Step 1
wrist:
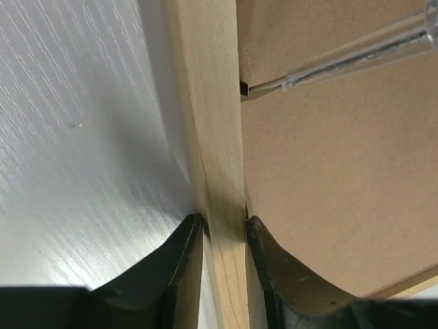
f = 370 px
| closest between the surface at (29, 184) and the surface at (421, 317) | The surface at (421, 317) |
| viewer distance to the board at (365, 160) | 158 millimeters |
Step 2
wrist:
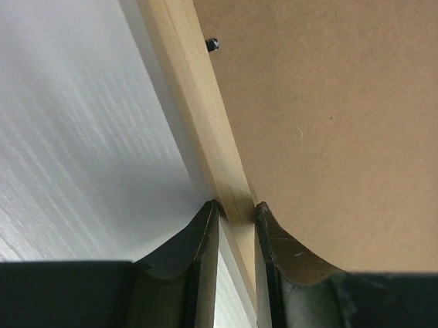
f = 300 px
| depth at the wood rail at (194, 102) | 118 millimeters |
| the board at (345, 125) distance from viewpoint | 162 millimeters |
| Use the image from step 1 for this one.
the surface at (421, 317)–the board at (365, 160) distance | 136 millimeters |
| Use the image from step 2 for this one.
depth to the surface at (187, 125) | 124 millimeters |
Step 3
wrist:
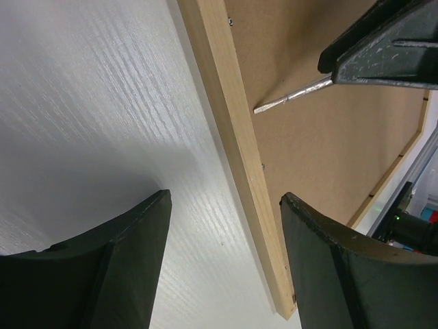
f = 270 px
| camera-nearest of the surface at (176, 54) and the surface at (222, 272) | The surface at (176, 54) |
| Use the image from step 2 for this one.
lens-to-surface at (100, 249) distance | 128 millimeters |
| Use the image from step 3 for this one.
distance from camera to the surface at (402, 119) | 396 millimeters |
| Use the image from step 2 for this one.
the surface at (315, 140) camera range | 157 millimeters |
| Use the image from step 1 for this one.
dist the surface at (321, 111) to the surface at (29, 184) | 101 millimeters |
